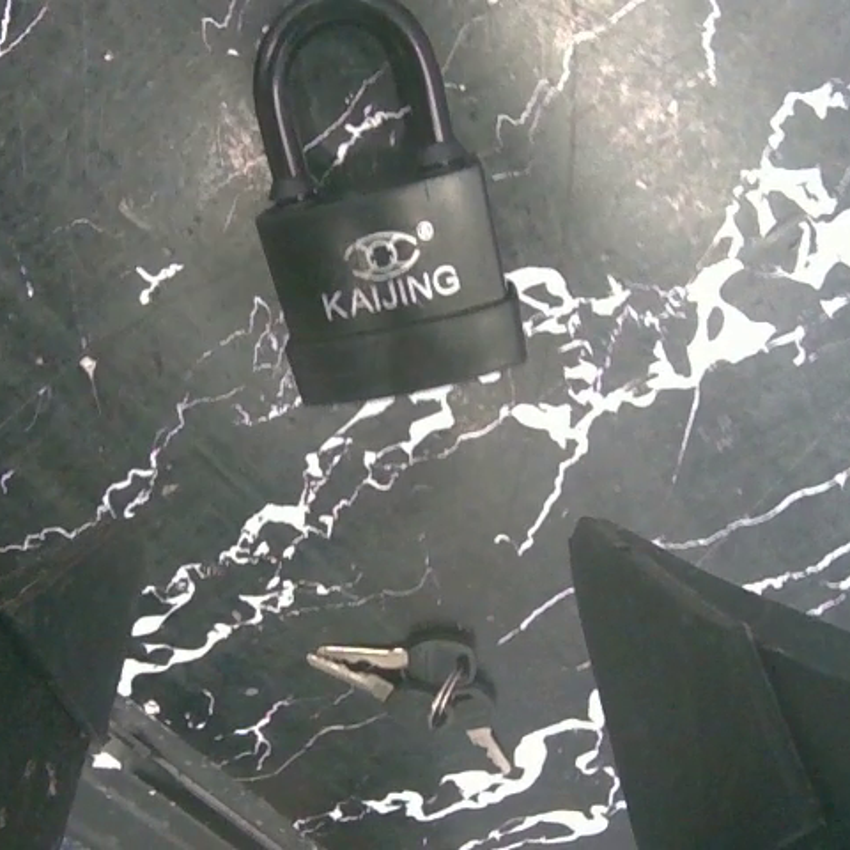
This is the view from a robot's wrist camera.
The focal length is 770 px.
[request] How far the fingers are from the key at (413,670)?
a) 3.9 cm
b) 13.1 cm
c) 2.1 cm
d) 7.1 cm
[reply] b) 13.1 cm
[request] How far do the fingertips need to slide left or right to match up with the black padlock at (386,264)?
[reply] 0.7 cm to the right
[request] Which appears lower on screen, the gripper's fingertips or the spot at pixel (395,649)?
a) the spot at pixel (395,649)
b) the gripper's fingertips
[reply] a) the spot at pixel (395,649)
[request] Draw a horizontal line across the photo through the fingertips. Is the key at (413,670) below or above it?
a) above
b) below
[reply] b) below
